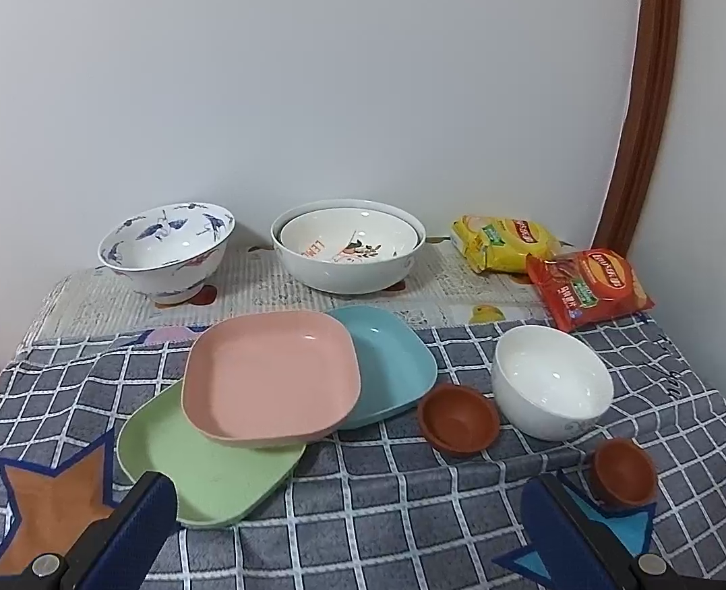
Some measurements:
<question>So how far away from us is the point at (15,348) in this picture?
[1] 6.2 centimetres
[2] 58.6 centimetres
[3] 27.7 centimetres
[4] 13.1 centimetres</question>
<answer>2</answer>
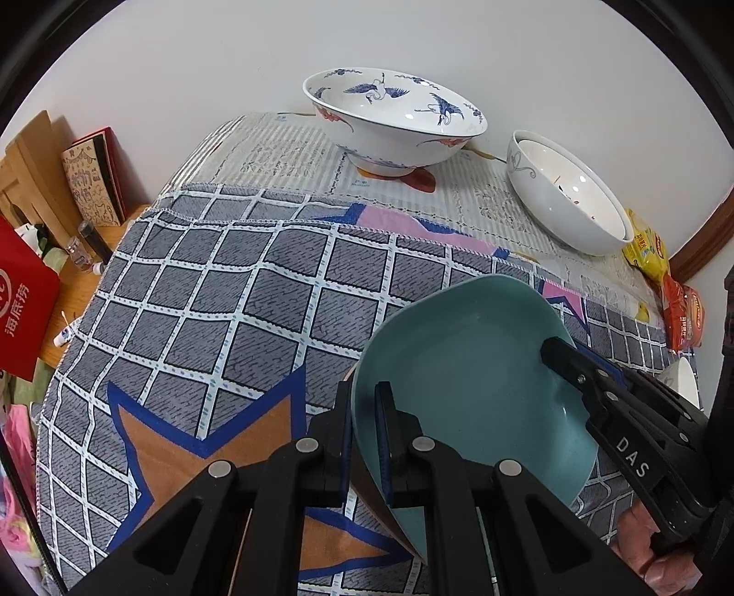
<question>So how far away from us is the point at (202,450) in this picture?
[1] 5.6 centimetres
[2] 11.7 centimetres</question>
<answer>2</answer>
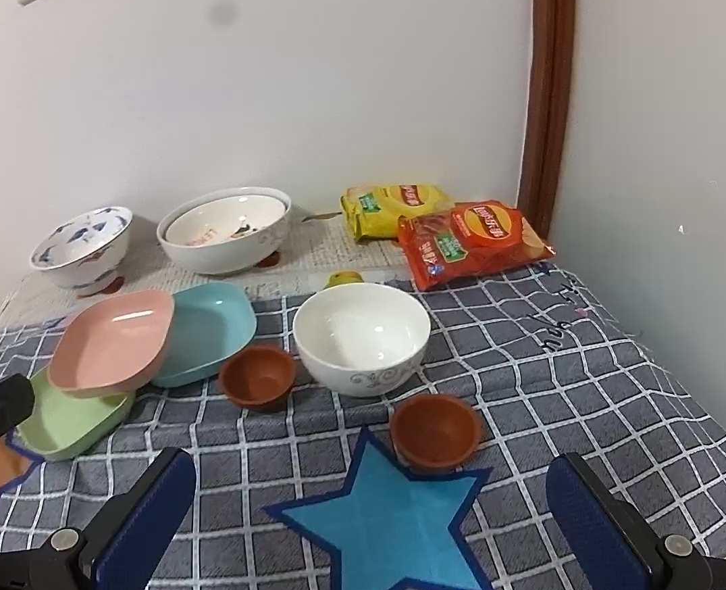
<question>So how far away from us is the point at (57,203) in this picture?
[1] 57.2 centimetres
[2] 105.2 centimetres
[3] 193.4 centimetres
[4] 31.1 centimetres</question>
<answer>1</answer>
